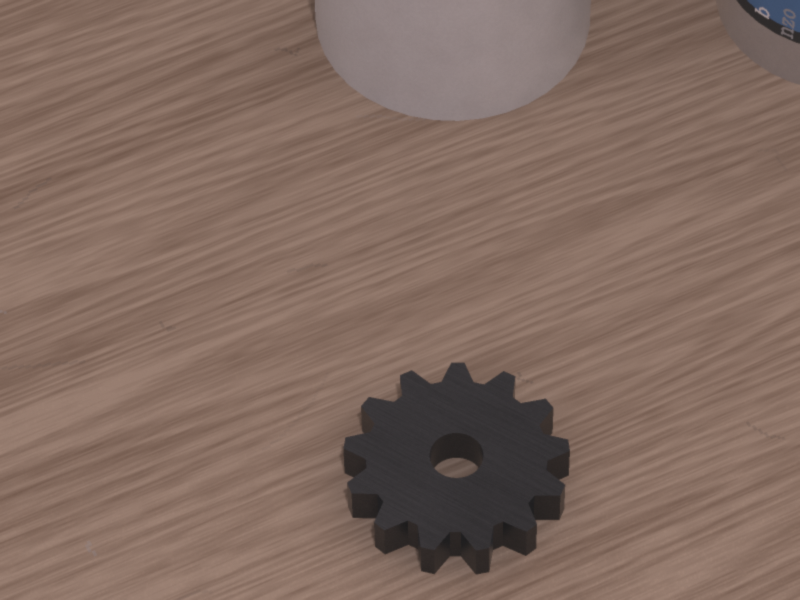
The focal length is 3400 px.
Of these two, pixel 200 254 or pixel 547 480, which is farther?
pixel 200 254

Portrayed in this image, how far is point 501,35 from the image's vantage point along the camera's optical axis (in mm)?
806

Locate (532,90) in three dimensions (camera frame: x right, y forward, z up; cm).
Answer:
(3.2, 82.8, 5.1)

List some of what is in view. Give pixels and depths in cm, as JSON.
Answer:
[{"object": "gear", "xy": [468, 502], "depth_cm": 75.1}]

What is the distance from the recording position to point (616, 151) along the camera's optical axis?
2.697 feet

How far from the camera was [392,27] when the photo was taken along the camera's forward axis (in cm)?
80.6

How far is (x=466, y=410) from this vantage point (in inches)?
30.14

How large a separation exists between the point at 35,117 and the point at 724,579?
209 mm

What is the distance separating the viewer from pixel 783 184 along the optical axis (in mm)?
815

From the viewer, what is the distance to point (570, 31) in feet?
2.707

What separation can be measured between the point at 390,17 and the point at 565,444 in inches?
4.53

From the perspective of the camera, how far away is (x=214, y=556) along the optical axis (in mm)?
756

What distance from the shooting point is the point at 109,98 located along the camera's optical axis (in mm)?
834

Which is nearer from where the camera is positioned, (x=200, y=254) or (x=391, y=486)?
(x=391, y=486)

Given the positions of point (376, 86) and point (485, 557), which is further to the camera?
point (376, 86)

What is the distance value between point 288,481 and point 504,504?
0.051 meters

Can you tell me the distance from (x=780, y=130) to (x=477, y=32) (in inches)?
3.17

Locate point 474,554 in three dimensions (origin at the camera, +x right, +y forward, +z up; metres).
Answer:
(0.016, 0.746, -0.056)
